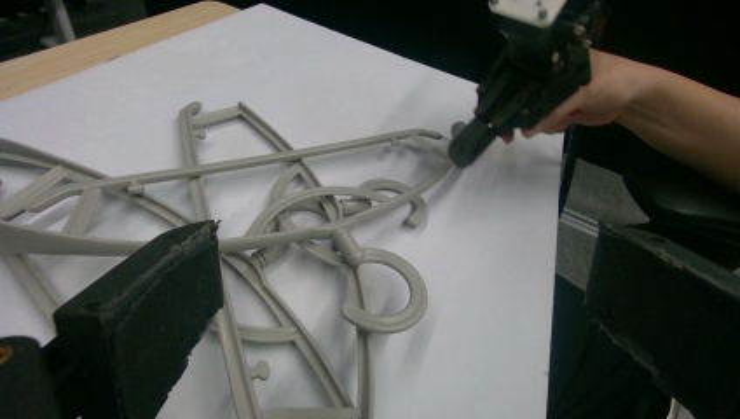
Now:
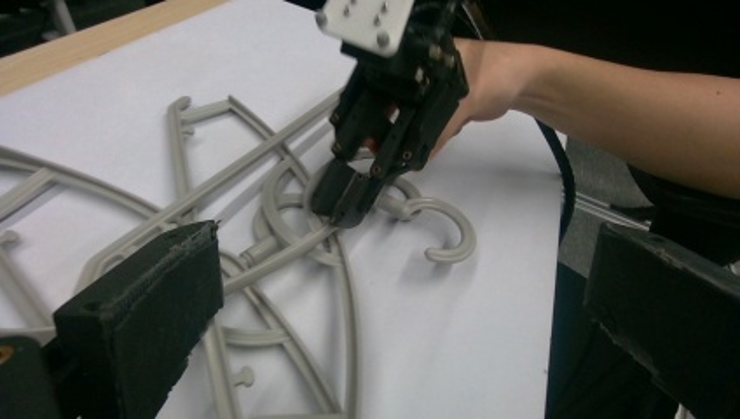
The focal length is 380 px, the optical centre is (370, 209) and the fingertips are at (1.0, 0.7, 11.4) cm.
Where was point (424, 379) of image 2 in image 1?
[431, 378]
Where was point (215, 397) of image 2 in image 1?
[232, 389]
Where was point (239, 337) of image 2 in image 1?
[254, 334]
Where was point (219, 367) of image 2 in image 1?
[235, 361]
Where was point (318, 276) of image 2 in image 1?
[329, 277]
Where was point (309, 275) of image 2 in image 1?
[321, 275]
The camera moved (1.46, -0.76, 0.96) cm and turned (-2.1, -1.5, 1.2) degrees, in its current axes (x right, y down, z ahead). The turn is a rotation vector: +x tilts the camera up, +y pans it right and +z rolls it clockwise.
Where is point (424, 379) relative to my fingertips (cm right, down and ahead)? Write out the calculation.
Same point in image 1: (431, 378)
Lens distortion: small
Without the rotation = (431, 378) rotated by (2.1, 1.5, -1.2) degrees = (444, 361)
Parallax in x = 444 − 424 = 20 px
Pixels from centre = 444 − 370 = 74 px
Depth = (focal length × move right − pixels from centre × move ahead) ÷ parallax = (380 × 1.46 − 74 × 0.96) ÷ 20 = (554.8 − 71.04) ÷ 20 = 483.76 ÷ 20 = 24.2 cm
Right of the camera = (x − centre x) × depth ÷ focal length = (424 − 370) × 24.2 ÷ 380 = 3.4 cm
Down from the camera = (y − centre y) × depth ÷ focal length = (379 − 209) × 24.2 ÷ 380 = 10.8 cm
From the fingertips = (right, down, depth) − fingertips = (3.4, 10.8, 24.2) − (1.0, 0.7, 11.4) = (2.4, 10.1, 12.8) cm
If I closed now, would that point be between the fingertips? no
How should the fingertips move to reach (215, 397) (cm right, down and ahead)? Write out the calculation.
Same point in image 1: (232, 389)
Lens distortion: small
Without the rotation = (232, 389) rotated by (2.1, 1.5, -1.2) degrees = (249, 373)
Parallax in x = 249 − 215 = 34 px
Pixels from centre = 249 − 370 = -121 px
Depth = (focal length × move right − pixels from centre × move ahead) ÷ parallax = (380 × 1.46 − (-121) × 0.96) ÷ 34 = (554.8 − (-116.16)) ÷ 34 = 670.96 ÷ 34 = 19.7 cm
Right of the camera = (x − centre x) × depth ÷ focal length = (215 − 370) × 19.7 ÷ 380 = -8.0 cm
Down from the camera = (y − centre y) × depth ÷ focal length = (397 − 209) × 19.7 ÷ 380 = 9.7 cm
From the fingertips = (right, down, depth) − fingertips = (-8.0, 9.7, 19.7) − (1.0, 0.7, 11.4) = (-9.0, 9.0, 8.3) cm
If I closed now, would that point be between the fingertips? no
